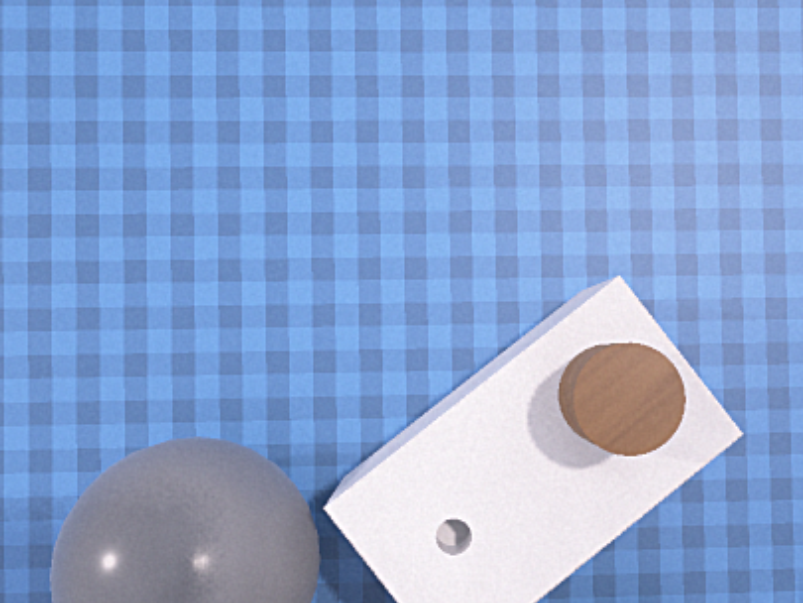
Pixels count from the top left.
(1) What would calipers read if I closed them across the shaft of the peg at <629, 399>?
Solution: 0.9 in
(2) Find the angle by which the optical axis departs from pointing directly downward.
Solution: 4°
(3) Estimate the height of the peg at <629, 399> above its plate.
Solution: 0.7 in
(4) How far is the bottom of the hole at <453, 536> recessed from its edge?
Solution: 0.3 in
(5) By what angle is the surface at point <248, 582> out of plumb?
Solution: 53°
